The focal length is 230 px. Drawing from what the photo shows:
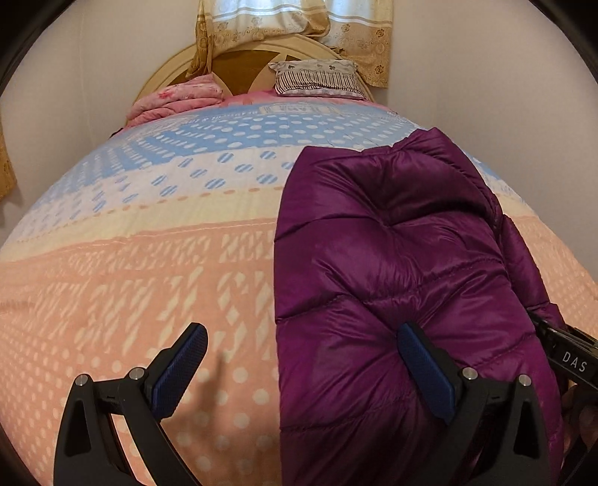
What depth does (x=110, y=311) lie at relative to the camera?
147mm

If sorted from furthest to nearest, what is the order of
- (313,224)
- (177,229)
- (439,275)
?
(177,229), (313,224), (439,275)

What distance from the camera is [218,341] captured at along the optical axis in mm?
141

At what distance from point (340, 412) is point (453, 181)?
15.0cm

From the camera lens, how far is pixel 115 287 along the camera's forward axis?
0.548 ft

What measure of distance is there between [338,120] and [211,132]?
0.38 m

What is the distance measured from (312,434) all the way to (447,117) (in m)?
2.12

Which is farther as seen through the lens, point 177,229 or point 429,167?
point 177,229

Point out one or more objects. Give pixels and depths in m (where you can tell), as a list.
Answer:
- purple quilted puffer jacket (395,269): 0.113 m
- striped pillow (318,78): 1.113 m
- wooden headboard (239,63)
- folded pink quilt (175,99): 0.891 m

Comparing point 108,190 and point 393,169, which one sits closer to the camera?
point 393,169

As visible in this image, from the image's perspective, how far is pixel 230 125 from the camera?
55.5cm

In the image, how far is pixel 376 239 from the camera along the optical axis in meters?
0.12

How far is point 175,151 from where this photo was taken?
420 millimetres

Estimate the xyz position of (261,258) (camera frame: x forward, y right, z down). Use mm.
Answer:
(197, -35, 1)

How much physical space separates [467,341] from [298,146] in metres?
0.42

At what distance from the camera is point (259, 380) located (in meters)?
0.12

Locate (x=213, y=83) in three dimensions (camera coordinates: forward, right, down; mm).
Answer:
(1000, -516, -1025)

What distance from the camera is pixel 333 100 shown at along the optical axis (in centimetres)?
103.4
